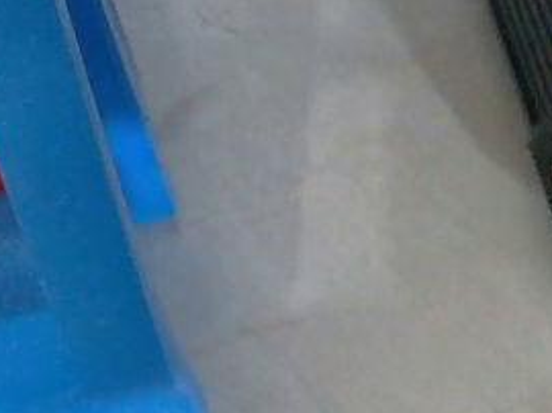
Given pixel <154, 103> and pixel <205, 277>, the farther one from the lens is pixel <154, 103>.
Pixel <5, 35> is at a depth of 92 mm.
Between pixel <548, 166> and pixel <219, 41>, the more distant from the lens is pixel <219, 41>.
